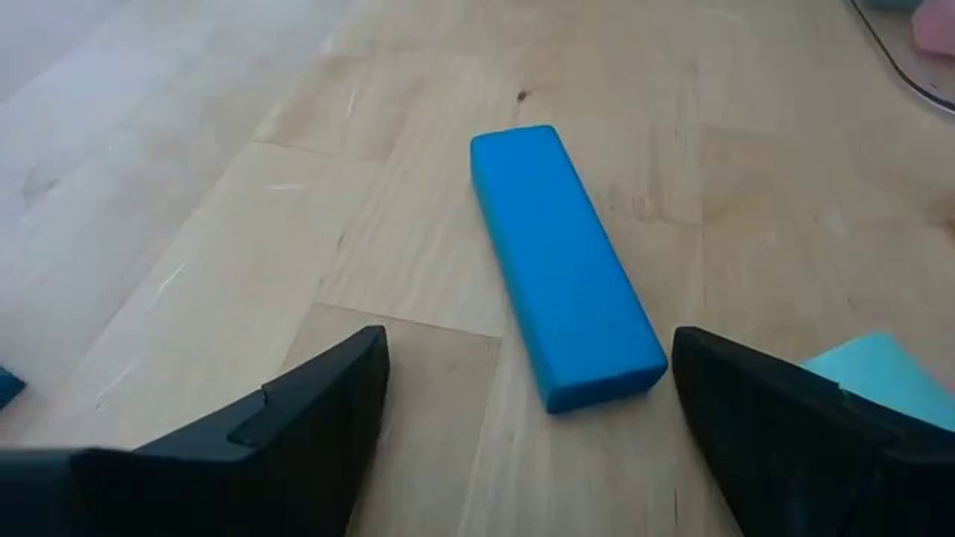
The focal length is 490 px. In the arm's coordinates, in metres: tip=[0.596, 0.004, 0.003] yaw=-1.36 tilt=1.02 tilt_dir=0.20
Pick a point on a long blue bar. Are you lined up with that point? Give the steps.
Long blue bar: pixel (564, 267)
Where the gripper would land, going straight down: (526, 357)
Offset right in the picture ≈ 0.008 m
Offset up in the picture ≈ 0.015 m
Picture right, in the arm's axes = (cos(yaw), sin(yaw)) = (cos(-1.36), sin(-1.36)) = (0.209, -0.978)
Picture up, in the arm's axes = (-sin(yaw), cos(yaw)) = (0.978, 0.209)
Move = offset right * picture right + offset up * picture up = 0.008 * (0.209, -0.978) + 0.015 * (0.978, 0.209) = (0.016, -0.005) m
Goal = tip + move = (0.596, 0.004) + (0.016, -0.005) = (0.612, -0.001) m
Length of the move = sqrt(0.016^2 + (-0.005)^2) = 0.017 m
Lined up (within 0.02 m)? 0.017 < 0.02, so yes
